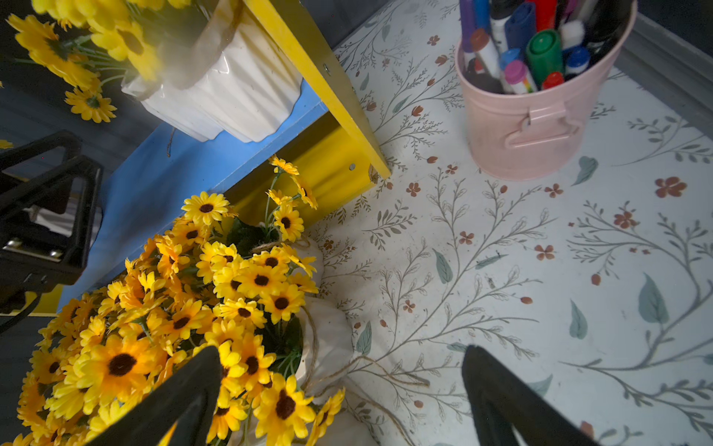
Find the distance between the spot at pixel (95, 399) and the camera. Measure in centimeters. 15.6 centimeters
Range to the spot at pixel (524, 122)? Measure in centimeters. 16.9 centimeters
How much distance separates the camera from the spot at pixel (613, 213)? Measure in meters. 0.204 meters
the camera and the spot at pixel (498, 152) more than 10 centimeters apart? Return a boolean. true
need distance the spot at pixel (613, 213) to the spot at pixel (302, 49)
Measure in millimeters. 272 millimeters
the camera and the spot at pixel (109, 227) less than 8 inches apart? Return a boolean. false
